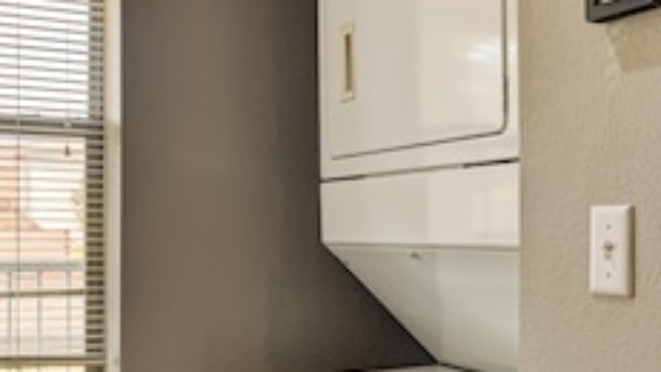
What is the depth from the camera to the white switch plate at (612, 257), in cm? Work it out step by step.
Opposite edges: (612, 204), (611, 297)
Real size parallel to the image plane ≈ 12.6 cm
Size in pixels = sqrt((612 - 611)^2 + (297 - 204)^2) = 93 px
Focal length ≈ 930 px
Distance = focal length * real size / size in pixels = 930 * 12.6 / 93 = 126.0 cm
